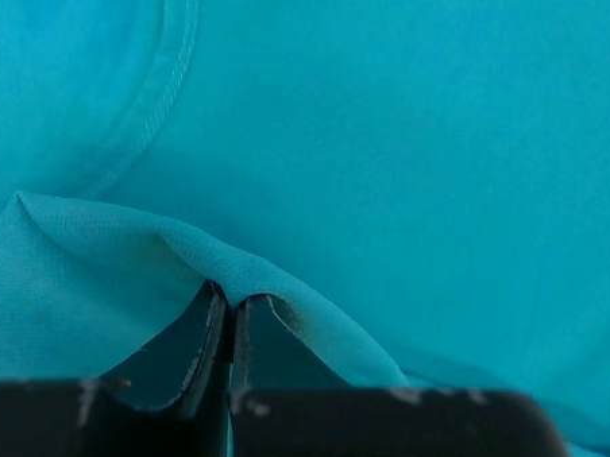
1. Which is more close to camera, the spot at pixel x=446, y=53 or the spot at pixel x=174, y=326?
the spot at pixel x=174, y=326
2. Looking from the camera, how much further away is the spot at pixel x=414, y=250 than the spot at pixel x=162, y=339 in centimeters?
about 13.7 centimetres
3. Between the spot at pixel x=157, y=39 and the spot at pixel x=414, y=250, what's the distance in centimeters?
about 13.3 centimetres
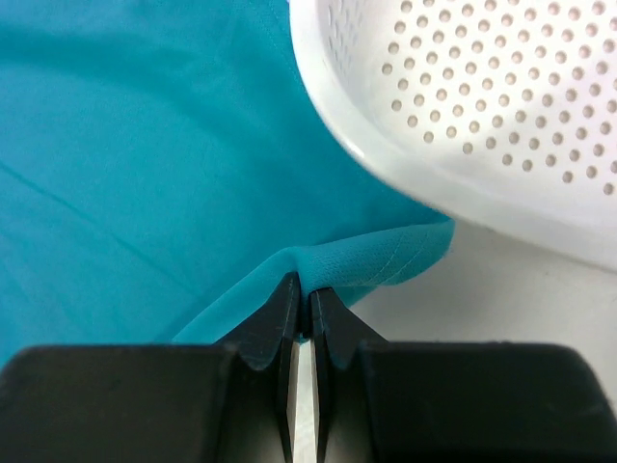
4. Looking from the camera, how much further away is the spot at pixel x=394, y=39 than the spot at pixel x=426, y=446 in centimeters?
about 17.8 centimetres
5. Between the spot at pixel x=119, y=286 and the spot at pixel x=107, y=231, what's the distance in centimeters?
about 3.4 centimetres
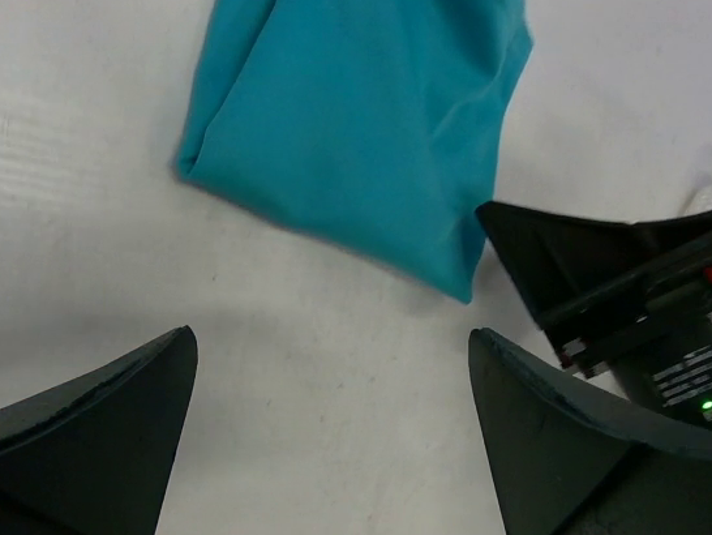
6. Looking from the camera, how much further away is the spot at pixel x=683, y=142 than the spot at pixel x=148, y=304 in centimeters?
about 38.1 centimetres
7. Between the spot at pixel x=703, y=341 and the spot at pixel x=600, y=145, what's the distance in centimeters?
about 25.8 centimetres
